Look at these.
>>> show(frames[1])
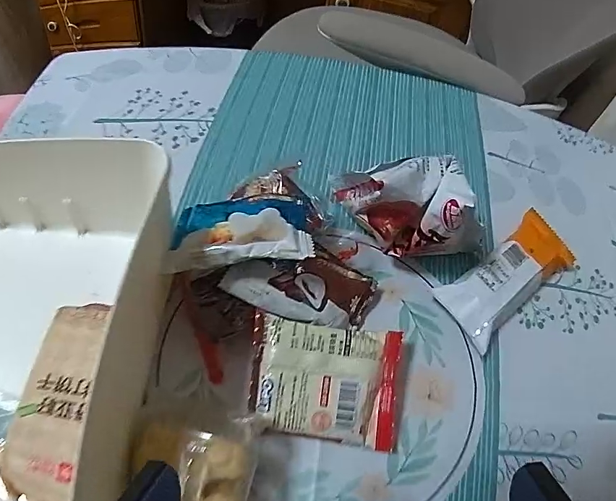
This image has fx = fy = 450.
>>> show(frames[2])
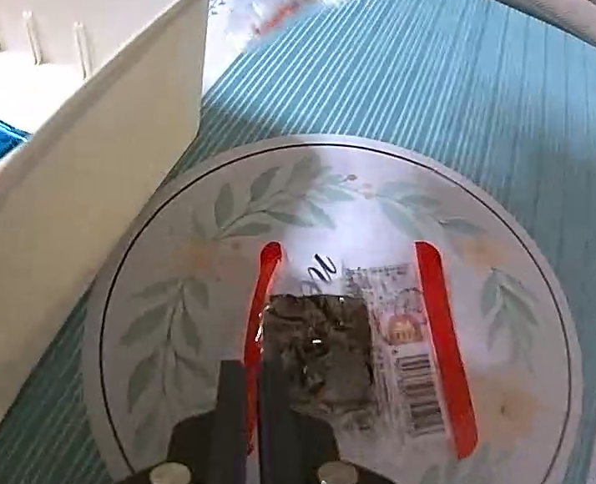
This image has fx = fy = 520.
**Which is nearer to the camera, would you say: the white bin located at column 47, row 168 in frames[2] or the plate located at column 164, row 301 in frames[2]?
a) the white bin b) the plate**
a)

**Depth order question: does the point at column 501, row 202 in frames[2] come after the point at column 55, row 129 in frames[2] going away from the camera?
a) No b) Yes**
b)

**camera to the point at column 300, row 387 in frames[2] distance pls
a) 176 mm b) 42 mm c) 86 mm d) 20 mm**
a)

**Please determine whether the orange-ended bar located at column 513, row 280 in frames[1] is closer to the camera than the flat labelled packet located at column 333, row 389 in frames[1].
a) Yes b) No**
b)

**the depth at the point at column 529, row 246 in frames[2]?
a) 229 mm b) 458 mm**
a)

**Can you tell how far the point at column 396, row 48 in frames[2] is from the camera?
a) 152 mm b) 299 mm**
b)

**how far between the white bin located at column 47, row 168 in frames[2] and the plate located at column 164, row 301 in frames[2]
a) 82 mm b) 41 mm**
a)

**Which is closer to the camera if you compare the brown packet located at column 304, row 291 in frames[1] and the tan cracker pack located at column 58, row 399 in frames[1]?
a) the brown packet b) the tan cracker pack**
b)

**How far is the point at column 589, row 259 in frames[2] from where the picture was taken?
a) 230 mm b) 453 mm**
a)

